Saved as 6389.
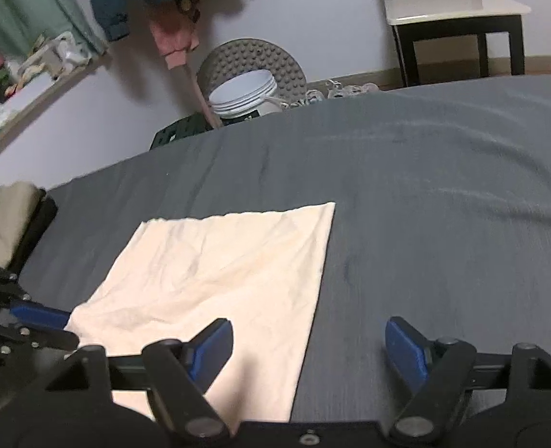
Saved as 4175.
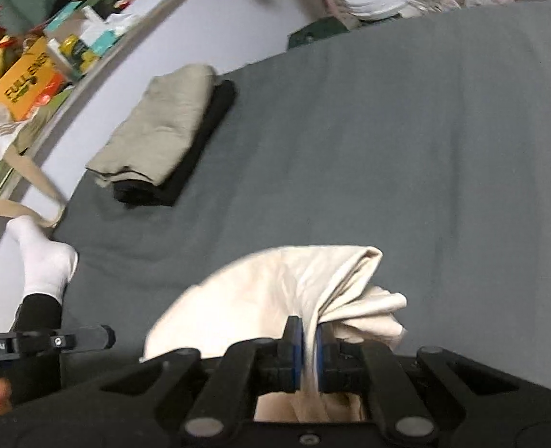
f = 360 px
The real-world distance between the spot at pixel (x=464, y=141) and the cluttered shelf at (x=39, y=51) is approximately 47.1 inches.
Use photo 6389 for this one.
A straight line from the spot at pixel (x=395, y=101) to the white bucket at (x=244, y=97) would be 36.5 inches long.
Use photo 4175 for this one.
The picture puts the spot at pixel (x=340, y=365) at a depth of 3.6 inches.
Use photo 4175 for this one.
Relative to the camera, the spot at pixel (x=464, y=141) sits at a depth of 9.5 inches.
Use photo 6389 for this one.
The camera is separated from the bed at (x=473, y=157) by 9.9 inches.
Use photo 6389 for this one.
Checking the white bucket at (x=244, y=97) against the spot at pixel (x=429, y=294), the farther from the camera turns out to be the white bucket at (x=244, y=97).
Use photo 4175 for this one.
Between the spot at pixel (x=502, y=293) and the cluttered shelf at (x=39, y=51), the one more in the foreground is the spot at pixel (x=502, y=293).
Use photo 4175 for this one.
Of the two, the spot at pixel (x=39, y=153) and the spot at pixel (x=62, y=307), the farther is the spot at pixel (x=39, y=153).
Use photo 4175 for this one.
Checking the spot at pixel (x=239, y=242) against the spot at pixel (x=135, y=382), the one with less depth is the spot at pixel (x=135, y=382).
